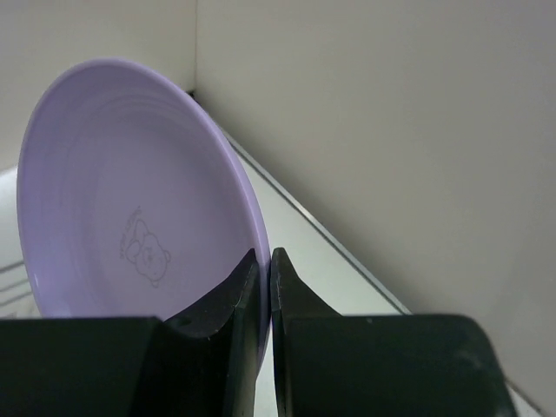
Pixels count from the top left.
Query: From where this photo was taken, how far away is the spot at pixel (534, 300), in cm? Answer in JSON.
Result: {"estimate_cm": 42.9}
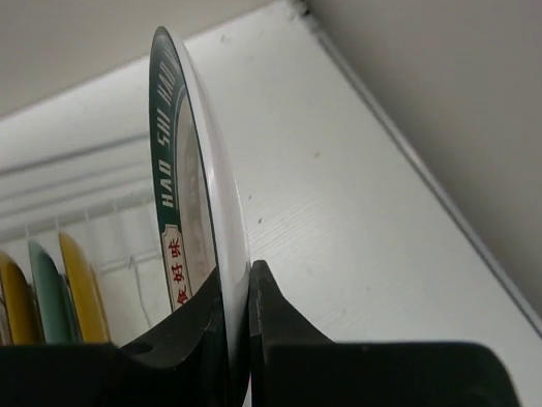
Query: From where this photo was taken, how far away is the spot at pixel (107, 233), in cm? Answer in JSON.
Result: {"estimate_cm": 43.2}
